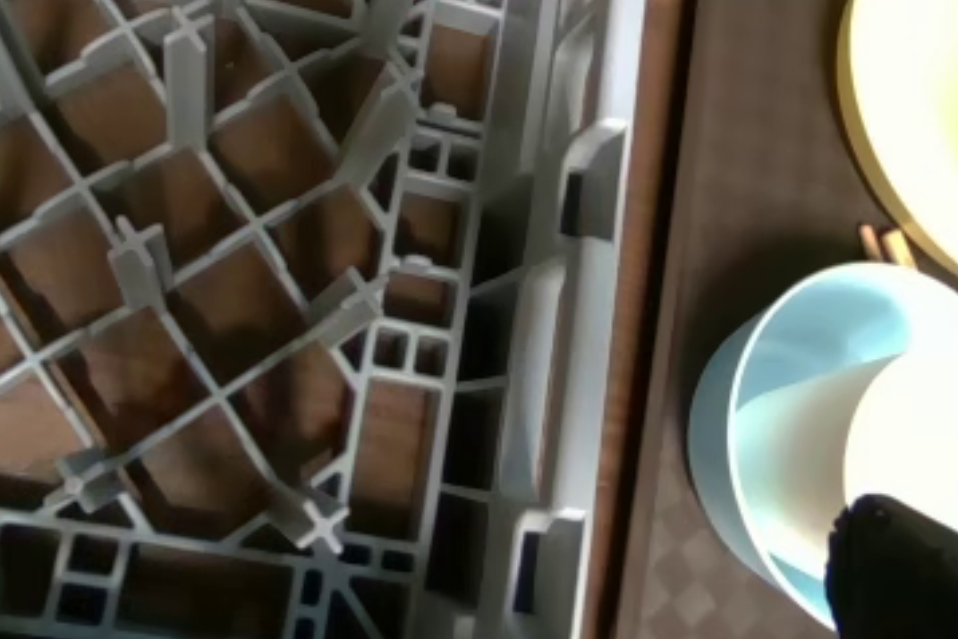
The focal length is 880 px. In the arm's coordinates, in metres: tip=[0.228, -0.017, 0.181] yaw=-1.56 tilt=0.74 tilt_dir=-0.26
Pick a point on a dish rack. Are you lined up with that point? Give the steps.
Dish rack: pixel (84, 135)
Where the gripper would land if lowered vertically: (255, 487)
Offset right in the image: about -0.061 m
Offset up in the image: about 0.111 m
Image right, in the arm's axes = (cos(yaw), sin(yaw)) = (cos(-1.56), sin(-1.56)) = (0.011, -1.000)
Image up, in the arm's axes = (-sin(yaw), cos(yaw)) = (1.000, 0.011)
Move = offset right * image right + offset up * image up = -0.061 * (0.011, -1.000) + 0.111 * (1.000, 0.011) = (0.110, 0.062) m
Goal = tip + move = (0.228, -0.017) + (0.110, 0.062) = (0.338, 0.045) m
Length of the move = sqrt(0.110^2 + 0.062^2) = 0.126 m
Lined up (within 0.02 m)? 0.126 >= 0.02, so no
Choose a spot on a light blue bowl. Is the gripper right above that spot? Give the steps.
Light blue bowl: pixel (865, 312)
Where the gripper would land if lowered vertically: (255, 487)
Offset right in the image: about 0.205 m
Offset up in the image: about 0.058 m
Image right, in the arm's axes = (cos(yaw), sin(yaw)) = (cos(-1.56), sin(-1.56)) = (0.011, -1.000)
Image up, in the arm's axes = (-sin(yaw), cos(yaw)) = (1.000, 0.011)
Move = offset right * image right + offset up * image up = 0.205 * (0.011, -1.000) + 0.058 * (1.000, 0.011) = (0.060, -0.204) m
Goal = tip + move = (0.228, -0.017) + (0.060, -0.204) = (0.288, -0.221) m
Length of the move = sqrt(0.060^2 + (-0.204)^2) = 0.213 m
Lined up (within 0.02 m)? 0.213 >= 0.02, so no
